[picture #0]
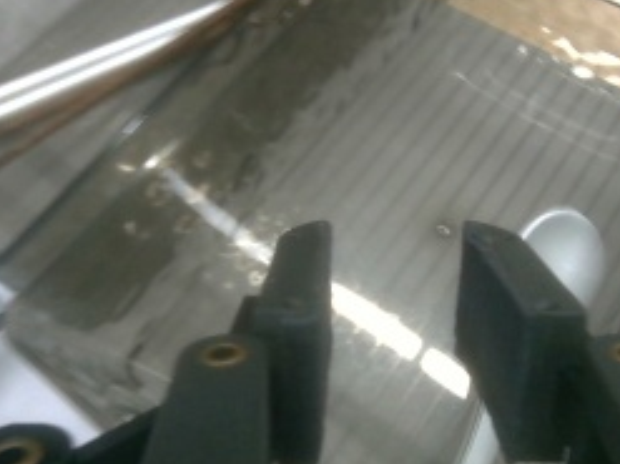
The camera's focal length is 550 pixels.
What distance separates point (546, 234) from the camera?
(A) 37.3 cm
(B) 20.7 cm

B

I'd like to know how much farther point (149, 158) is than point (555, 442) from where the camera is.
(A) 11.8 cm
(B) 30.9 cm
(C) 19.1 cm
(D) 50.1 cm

C

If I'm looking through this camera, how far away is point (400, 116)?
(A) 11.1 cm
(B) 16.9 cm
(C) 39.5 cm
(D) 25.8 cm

D

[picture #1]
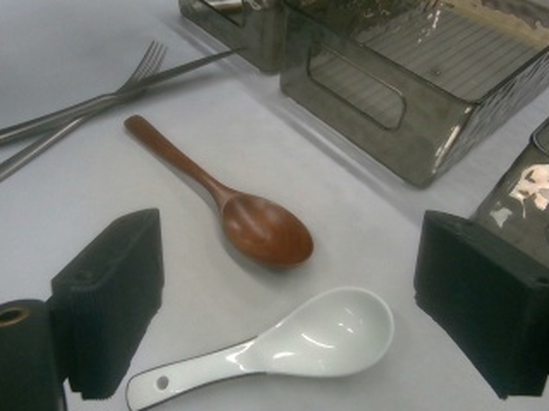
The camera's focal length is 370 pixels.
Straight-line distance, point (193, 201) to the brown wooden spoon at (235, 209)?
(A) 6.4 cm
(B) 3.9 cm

B

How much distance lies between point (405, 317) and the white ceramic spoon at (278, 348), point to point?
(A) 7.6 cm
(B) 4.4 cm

A

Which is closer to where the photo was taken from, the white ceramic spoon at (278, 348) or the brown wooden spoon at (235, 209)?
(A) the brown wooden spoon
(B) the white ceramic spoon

B

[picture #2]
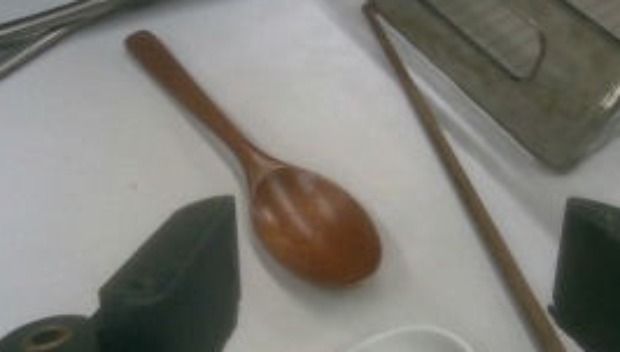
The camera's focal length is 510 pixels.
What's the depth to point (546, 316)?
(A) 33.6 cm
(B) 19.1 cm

B

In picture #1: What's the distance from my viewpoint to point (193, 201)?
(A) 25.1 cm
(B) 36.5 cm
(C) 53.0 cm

A

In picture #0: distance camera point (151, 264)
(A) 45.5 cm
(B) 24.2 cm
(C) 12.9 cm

B

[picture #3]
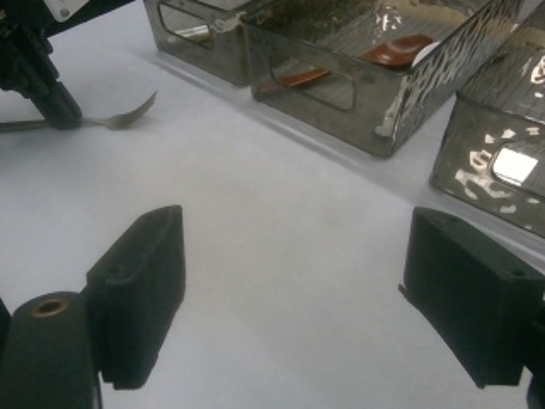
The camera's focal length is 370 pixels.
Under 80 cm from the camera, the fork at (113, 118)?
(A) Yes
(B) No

A

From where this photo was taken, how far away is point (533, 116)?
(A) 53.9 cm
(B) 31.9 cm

B

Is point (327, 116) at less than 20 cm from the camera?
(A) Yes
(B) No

B

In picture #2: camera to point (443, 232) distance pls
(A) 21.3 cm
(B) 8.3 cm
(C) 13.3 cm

A

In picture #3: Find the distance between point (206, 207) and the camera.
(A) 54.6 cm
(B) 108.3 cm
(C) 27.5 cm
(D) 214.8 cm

C

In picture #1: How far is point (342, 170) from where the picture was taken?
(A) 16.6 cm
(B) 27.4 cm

B

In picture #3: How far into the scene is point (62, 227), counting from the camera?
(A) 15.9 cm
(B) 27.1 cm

B

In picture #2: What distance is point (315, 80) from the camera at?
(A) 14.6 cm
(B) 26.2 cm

B

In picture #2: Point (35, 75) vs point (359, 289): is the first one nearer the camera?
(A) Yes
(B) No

B

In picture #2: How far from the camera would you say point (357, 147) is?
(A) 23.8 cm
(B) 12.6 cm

A

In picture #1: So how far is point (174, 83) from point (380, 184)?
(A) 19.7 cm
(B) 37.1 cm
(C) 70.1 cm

A

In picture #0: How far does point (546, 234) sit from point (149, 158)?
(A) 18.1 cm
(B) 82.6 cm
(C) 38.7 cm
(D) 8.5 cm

A

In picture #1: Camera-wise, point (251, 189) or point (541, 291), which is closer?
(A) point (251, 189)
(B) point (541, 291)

B

